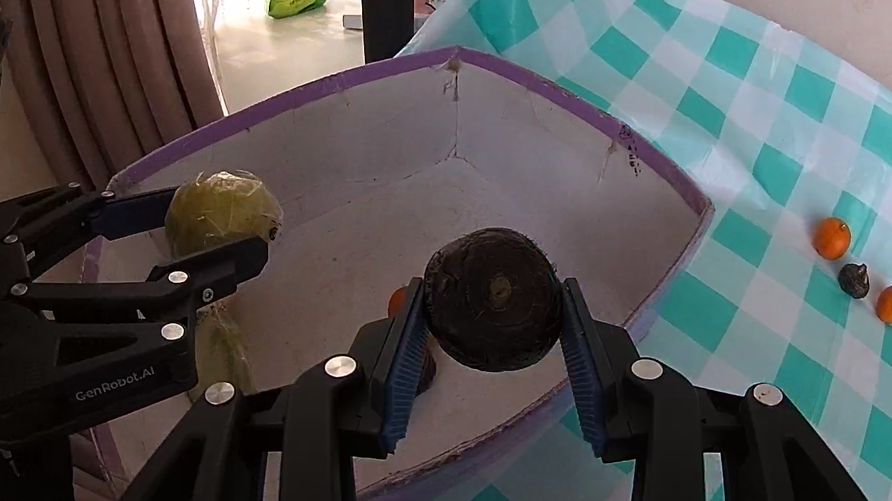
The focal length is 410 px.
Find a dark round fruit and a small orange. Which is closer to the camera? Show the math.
Dark round fruit: at (491, 290), depth ≈ 11.1 cm
Small orange: at (831, 239), depth ≈ 31.0 cm
Comparison: 11.1 < 31.0
Answer: dark round fruit
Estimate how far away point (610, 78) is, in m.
0.407
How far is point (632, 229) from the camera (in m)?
0.263
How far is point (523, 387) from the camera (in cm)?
23.6
